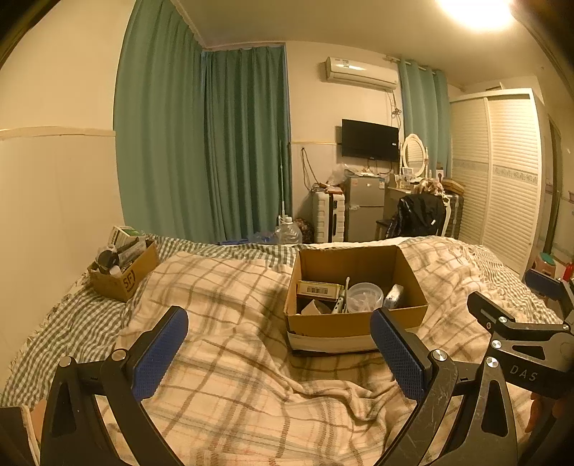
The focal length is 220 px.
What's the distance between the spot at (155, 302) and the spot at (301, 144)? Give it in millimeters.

About 2271 mm

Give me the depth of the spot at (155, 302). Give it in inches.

About 14.2 in

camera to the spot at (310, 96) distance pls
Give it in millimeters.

About 2038 mm

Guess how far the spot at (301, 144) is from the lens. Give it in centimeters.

About 222.3 cm

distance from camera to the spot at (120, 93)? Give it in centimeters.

About 66.6 cm

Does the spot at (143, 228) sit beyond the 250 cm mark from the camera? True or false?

False

